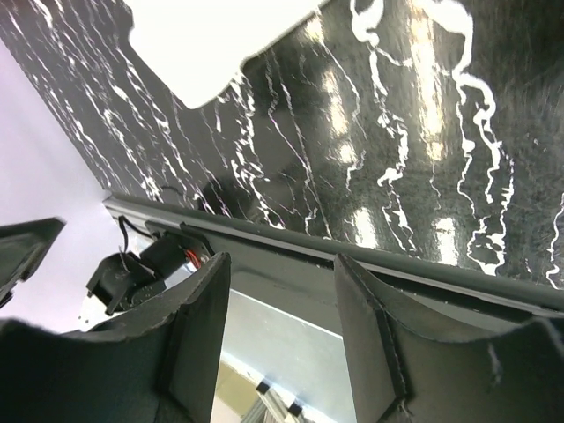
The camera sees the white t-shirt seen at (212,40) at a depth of 235 mm.
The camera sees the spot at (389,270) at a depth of 317 mm.
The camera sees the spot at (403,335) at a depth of 66 mm.
